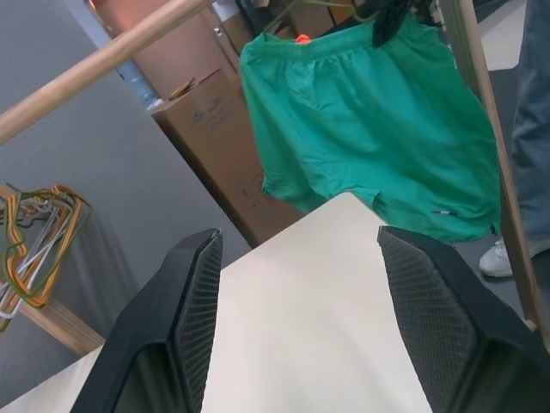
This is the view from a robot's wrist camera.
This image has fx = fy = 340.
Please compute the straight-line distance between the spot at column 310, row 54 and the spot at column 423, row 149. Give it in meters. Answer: 0.213 meters
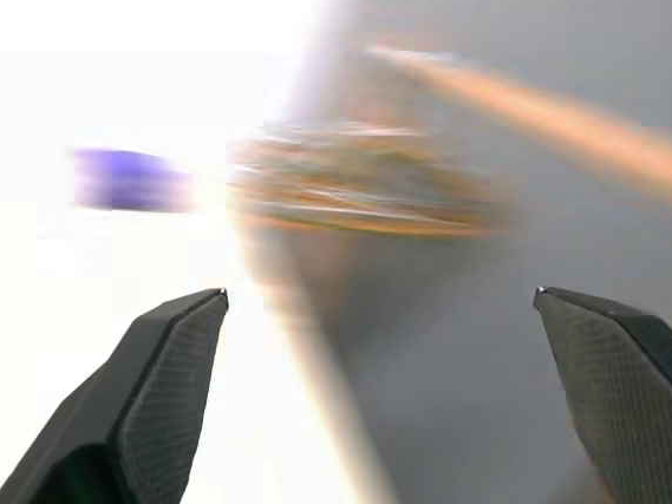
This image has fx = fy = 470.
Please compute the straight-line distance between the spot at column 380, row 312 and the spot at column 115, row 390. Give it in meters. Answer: 0.766 meters
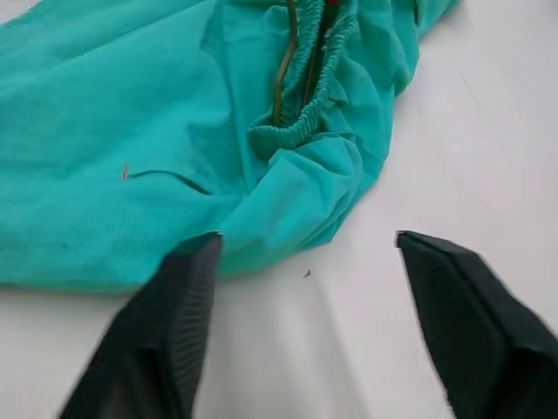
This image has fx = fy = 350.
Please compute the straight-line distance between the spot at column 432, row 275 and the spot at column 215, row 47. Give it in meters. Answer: 0.163 meters
